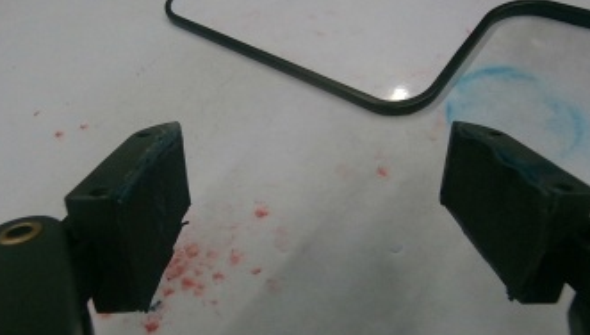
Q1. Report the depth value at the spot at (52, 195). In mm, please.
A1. ~160 millimetres

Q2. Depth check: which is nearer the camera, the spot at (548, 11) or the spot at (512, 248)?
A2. the spot at (512, 248)

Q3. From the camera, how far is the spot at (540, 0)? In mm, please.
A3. ~165 millimetres

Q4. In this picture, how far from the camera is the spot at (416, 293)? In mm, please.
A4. ~115 millimetres

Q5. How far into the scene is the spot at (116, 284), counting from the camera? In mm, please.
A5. ~75 millimetres

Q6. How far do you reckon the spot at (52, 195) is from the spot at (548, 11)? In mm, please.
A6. ~222 millimetres

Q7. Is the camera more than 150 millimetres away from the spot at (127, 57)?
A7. yes

